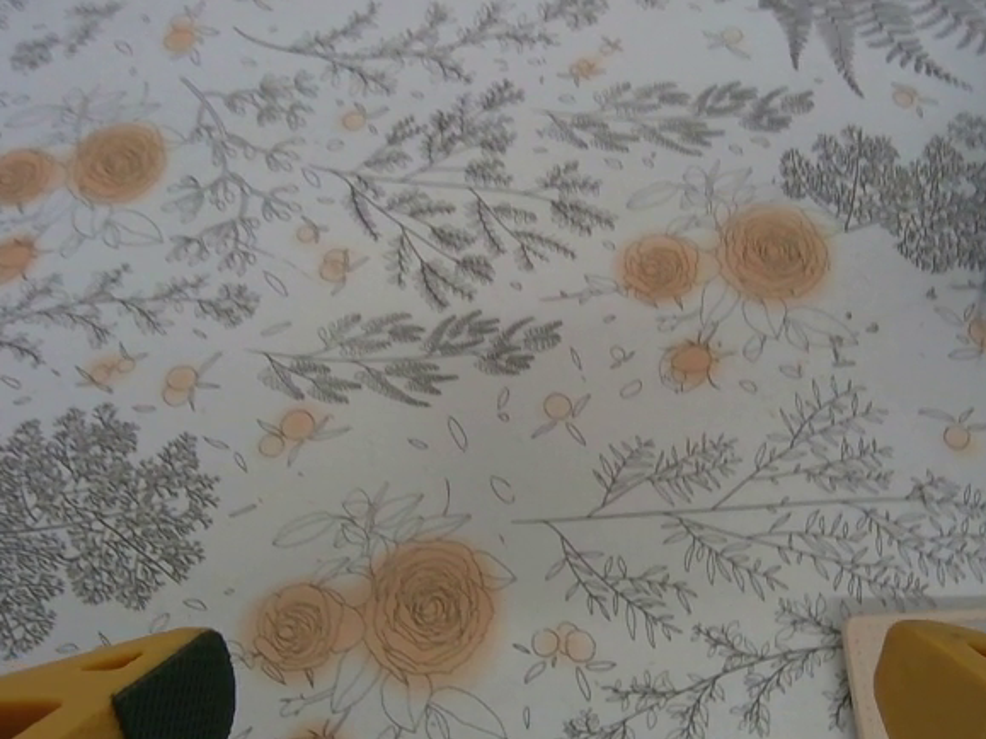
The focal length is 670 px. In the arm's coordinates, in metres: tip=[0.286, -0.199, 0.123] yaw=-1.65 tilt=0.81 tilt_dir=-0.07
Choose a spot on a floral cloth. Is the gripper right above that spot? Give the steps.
Floral cloth: at (513, 361)
Going straight down, the gripper lands at: (558, 663)
Gap right in the image ≈ -0.014 m
Gap up in the image ≈ 0.099 m
Image right, in the arm's axes = (cos(yaw), sin(yaw)) = (cos(-1.65), sin(-1.65)) = (-0.079, -0.997)
Image up, in the arm's axes = (-sin(yaw), cos(yaw)) = (0.997, -0.079)
Move = gap right * image right + gap up * image up = -0.014 * (-0.079, -0.997) + 0.099 * (0.997, -0.079) = (0.100, 0.006) m
Goal = tip + move = (0.286, -0.199) + (0.100, 0.006) = (0.386, -0.193) m
Distance to move = sqrt(0.100^2 + 0.006^2) = 0.100 m
Lined up (within 0.02 m)? 0.100 >= 0.02, so no
